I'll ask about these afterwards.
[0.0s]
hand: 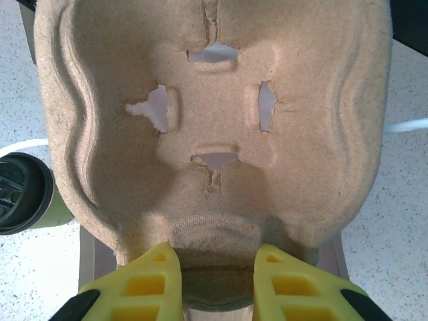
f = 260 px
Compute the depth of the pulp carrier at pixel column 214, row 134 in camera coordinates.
It's roughly 12.0 cm from the lens.

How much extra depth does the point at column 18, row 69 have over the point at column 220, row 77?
It's 33.2 cm farther away.

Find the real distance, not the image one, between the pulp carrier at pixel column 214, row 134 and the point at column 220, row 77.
It comes to 2.5 cm.

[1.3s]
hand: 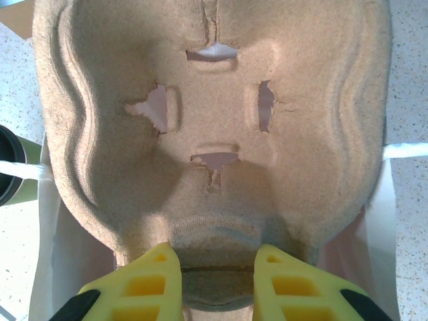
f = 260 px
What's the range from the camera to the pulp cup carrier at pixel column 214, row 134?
The camera is 11.9 cm from the pulp cup carrier at pixel column 214, row 134.

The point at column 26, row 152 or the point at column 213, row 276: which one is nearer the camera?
The nearer one is the point at column 213, row 276.

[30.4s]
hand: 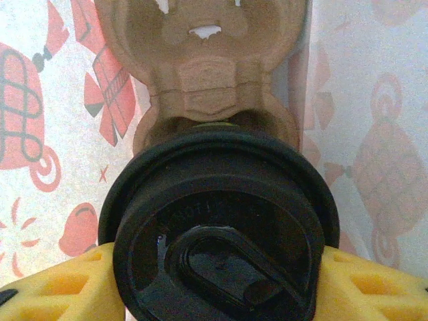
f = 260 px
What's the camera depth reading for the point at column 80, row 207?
11.5 cm or so.

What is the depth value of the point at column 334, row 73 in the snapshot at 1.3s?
About 7.9 cm.

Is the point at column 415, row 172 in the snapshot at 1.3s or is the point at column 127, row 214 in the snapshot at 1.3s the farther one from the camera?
The point at column 415, row 172 in the snapshot at 1.3s is further.

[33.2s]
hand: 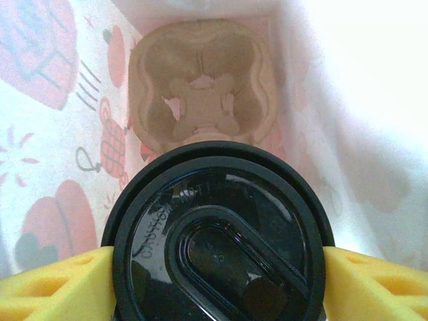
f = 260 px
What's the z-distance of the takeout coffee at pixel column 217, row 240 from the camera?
I'd estimate 8.7 cm.

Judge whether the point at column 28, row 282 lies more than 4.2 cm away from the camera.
yes

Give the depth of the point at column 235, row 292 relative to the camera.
Maybe 8.3 cm.

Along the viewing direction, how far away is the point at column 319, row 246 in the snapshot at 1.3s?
Roughly 8.7 cm from the viewpoint.

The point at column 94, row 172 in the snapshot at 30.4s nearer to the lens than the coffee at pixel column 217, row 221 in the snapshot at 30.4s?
no

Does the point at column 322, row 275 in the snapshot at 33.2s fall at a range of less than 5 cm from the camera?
no

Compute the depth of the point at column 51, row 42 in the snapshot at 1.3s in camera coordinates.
Looks like 7.5 cm.

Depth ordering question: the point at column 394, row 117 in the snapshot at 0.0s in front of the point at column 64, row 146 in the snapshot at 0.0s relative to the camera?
no

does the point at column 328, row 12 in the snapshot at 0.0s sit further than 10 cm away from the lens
no

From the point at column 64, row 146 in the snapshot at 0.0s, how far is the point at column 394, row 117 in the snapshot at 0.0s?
Just about 46.7 cm.

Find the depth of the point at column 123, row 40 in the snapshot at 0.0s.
Its depth is about 9.0 cm.

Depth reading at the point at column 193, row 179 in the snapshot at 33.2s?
It's 9.0 cm away.

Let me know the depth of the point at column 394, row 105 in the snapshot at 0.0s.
Approximately 41.1 cm.

